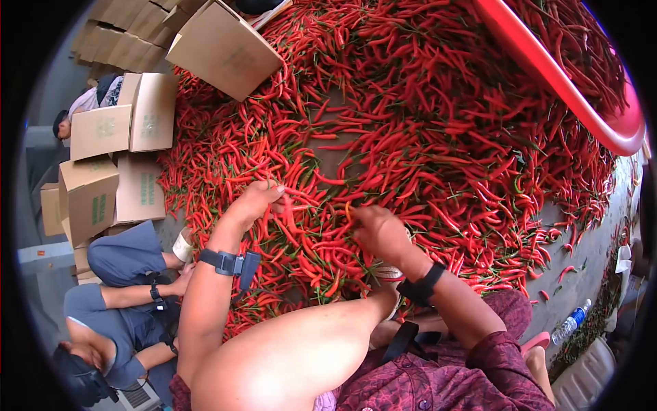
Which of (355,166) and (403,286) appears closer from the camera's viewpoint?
(403,286)

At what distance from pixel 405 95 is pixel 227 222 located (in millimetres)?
419

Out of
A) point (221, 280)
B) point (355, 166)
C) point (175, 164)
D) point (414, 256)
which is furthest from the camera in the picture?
point (175, 164)

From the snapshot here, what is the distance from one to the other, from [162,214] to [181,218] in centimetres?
15.3

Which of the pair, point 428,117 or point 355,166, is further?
point 355,166

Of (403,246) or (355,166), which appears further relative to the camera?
(355,166)

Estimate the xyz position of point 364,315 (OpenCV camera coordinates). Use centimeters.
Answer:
(4.5, 16.4, 30.4)

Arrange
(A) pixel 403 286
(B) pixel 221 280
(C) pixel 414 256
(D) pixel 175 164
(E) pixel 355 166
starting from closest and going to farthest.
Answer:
1. (B) pixel 221 280
2. (C) pixel 414 256
3. (A) pixel 403 286
4. (E) pixel 355 166
5. (D) pixel 175 164

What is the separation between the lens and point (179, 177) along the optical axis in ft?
2.140

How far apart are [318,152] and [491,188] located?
0.416 m

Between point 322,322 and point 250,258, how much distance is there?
17.6cm

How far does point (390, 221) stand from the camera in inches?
14.41

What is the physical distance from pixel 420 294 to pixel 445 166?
0.263 meters

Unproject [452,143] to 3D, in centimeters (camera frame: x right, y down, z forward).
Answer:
(22.9, -13.5, 35.4)

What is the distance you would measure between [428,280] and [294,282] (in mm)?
356

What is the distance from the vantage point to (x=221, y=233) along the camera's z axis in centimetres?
28.8

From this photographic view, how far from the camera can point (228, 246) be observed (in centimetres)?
30.0

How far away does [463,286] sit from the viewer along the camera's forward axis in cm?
27.3

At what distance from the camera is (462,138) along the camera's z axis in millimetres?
366

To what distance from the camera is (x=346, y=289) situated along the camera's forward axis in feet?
1.569

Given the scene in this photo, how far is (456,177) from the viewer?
396 millimetres

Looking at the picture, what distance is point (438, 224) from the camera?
1.410 ft

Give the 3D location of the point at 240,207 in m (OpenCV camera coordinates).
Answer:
(-0.154, -0.008, 0.315)
